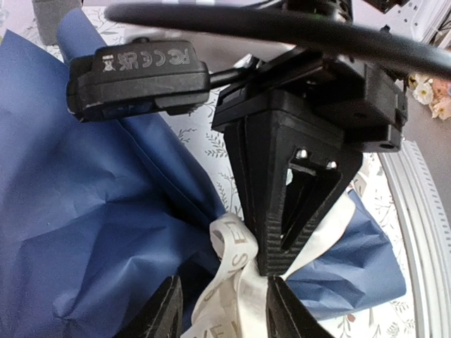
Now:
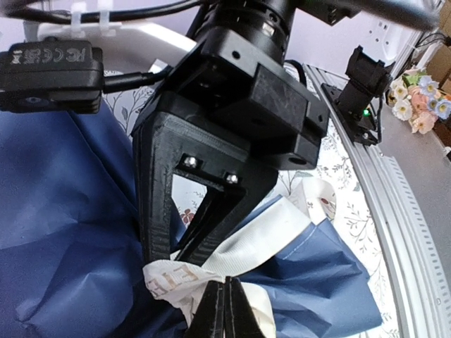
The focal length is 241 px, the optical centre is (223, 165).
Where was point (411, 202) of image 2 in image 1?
[431, 189]
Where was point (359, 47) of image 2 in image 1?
[386, 27]
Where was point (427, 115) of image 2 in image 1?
[448, 101]
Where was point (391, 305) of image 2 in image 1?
[409, 294]
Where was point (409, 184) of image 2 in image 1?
[429, 170]
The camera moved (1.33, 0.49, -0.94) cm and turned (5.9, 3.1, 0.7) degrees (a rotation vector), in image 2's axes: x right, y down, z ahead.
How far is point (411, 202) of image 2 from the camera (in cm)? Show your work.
Match in image 1: (431, 189)
Lens distortion: too large to triangulate
Depth by eye ≈ 32.2 cm
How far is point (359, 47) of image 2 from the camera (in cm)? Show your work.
Match in image 1: (386, 27)
Lens distortion: too large to triangulate
Depth by eye ≈ 35.1 cm
